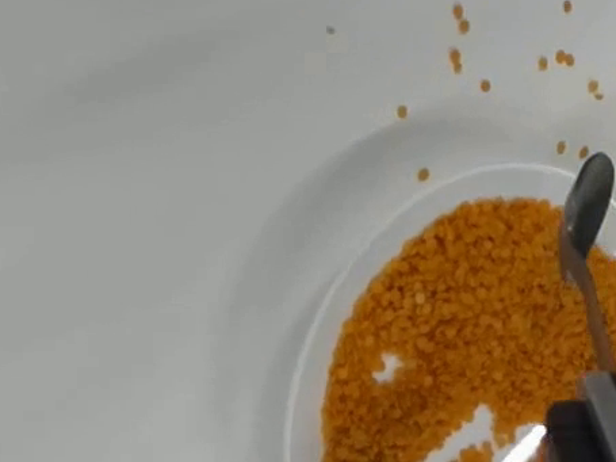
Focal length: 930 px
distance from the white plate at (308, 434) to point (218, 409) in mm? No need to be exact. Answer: 35 millimeters.
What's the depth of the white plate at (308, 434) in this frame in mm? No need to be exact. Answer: 315 millimeters.
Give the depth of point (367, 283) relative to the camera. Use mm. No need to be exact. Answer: 313 millimeters.
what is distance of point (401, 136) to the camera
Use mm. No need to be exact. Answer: 322 millimeters.
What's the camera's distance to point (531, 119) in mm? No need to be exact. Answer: 349 millimeters.
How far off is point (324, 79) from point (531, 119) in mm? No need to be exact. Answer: 90 millimeters.
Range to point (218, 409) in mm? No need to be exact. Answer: 299 millimeters.
